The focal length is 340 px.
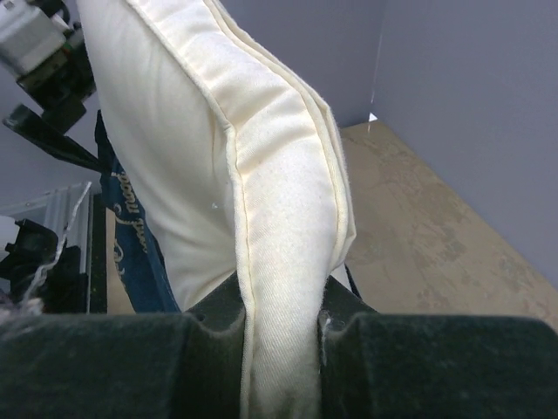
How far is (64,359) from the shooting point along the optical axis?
0.03 metres

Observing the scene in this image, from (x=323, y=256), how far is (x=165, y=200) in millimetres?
101

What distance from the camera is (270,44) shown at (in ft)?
2.37

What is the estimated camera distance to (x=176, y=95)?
138mm

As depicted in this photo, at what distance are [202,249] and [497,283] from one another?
0.57 meters

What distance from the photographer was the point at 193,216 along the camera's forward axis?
159 millimetres

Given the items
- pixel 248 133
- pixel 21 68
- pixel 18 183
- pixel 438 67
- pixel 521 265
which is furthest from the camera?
pixel 18 183

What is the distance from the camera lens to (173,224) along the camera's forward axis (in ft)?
0.55

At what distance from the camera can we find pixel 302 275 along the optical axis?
0.291ft

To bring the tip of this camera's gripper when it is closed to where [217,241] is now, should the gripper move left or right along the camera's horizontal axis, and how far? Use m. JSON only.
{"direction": "left", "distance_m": 0.029}

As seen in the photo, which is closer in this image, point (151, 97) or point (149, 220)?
point (151, 97)

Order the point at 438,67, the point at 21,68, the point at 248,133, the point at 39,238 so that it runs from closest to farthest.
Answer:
the point at 248,133 → the point at 21,68 → the point at 39,238 → the point at 438,67

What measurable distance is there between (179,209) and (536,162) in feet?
1.90

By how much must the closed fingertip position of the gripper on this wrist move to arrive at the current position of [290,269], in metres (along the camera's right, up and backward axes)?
(0.003, 0.002, 0.060)

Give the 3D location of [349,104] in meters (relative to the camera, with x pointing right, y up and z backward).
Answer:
(0.169, 0.289, -0.899)

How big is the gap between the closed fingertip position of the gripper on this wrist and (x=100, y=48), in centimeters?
13.0

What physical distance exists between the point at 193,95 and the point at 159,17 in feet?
0.14

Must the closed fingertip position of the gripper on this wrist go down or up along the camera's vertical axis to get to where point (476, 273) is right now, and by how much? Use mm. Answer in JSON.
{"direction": "down", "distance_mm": 85}

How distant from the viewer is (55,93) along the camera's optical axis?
31.2 centimetres

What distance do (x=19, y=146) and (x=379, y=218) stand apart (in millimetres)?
743

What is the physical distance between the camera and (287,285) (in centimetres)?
8.6

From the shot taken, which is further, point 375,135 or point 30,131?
point 375,135

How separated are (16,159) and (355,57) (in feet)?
2.56

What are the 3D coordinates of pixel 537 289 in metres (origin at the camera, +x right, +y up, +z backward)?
(0.411, -0.122, -0.550)

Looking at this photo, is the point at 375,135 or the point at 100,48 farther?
the point at 375,135

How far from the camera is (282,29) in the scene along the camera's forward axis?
0.71 metres

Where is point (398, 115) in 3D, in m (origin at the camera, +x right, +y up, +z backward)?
(0.276, 0.240, -0.830)
